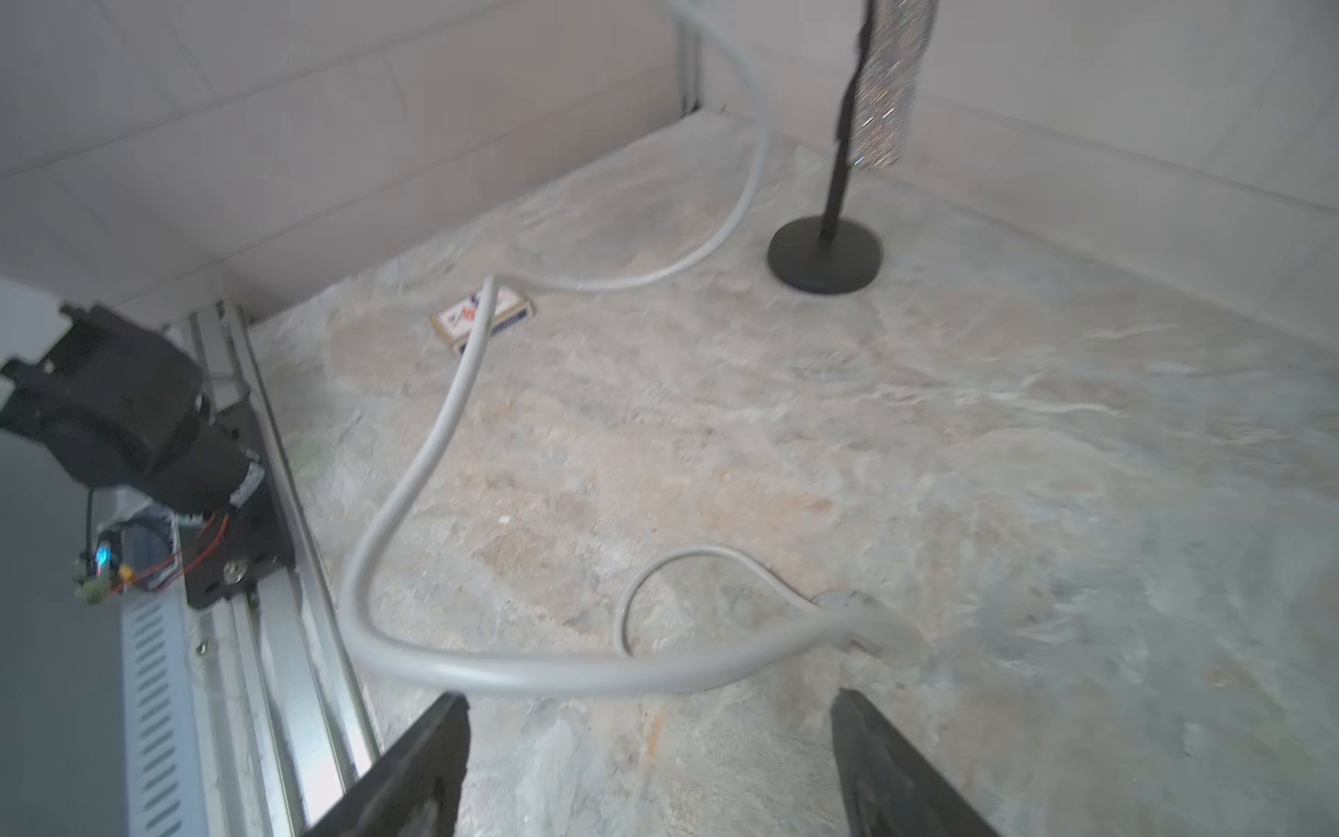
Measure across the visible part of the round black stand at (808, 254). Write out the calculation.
Physical size: about 11.3 cm
Endpoints: (768, 251), (881, 260)
Size in pixels = sqrt((881 - 768)^2 + (260 - 251)^2) = 113 px
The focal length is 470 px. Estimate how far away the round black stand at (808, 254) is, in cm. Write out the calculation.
Distance from the camera = focal length * physical size / size in pixels = 470 * 11.3 / 113 = 47.0 cm
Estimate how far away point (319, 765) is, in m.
0.28
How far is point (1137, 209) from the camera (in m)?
0.43
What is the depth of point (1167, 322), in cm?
40.9
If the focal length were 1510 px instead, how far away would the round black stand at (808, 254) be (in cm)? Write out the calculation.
Distance from the camera = focal length * physical size / size in pixels = 1510 * 11.3 / 113 = 151.0 cm
